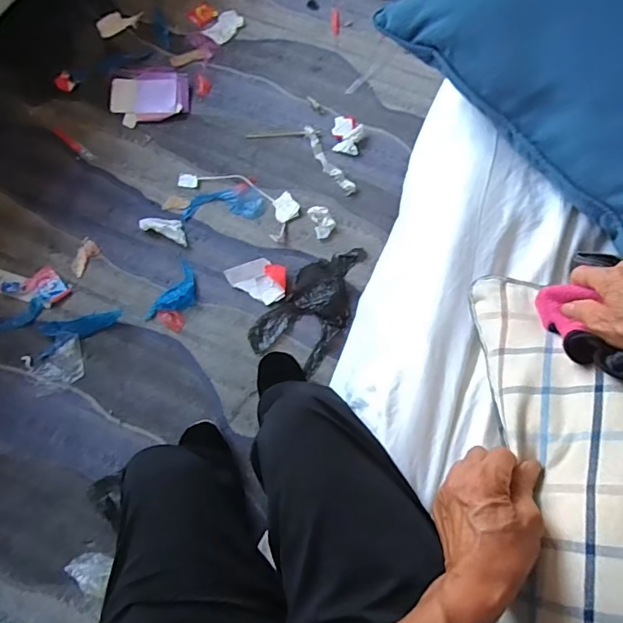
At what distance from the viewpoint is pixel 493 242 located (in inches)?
22.16

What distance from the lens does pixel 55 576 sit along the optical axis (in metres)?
0.829

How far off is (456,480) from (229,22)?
126.1 cm

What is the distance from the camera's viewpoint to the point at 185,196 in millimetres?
1102

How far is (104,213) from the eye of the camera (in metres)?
1.067

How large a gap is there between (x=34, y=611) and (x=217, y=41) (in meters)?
1.259

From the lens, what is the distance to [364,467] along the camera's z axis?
1.527ft

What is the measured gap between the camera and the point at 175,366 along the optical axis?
0.995 metres

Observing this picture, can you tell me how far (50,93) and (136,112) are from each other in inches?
7.83

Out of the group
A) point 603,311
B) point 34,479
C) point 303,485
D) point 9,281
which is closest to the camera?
point 603,311

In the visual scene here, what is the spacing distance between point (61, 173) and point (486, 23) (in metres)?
0.927

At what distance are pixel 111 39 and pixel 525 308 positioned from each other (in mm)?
1179

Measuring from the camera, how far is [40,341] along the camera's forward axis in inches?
37.98

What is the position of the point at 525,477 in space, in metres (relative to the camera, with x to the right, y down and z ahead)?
(0.169, 0.131, 0.386)

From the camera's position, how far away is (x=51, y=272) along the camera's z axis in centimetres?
101.3

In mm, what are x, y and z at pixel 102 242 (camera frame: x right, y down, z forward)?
(-446, -147, 1046)

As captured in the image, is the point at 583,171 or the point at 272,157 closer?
the point at 583,171

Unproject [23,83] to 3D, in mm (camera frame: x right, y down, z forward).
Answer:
(-650, -514, 1103)

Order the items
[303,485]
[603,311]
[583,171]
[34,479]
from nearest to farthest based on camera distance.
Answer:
1. [603,311]
2. [303,485]
3. [583,171]
4. [34,479]

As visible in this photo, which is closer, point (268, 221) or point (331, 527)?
point (331, 527)

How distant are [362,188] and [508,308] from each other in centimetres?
72.9

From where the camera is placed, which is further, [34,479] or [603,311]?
[34,479]

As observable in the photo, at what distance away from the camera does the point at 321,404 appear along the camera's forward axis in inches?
20.20
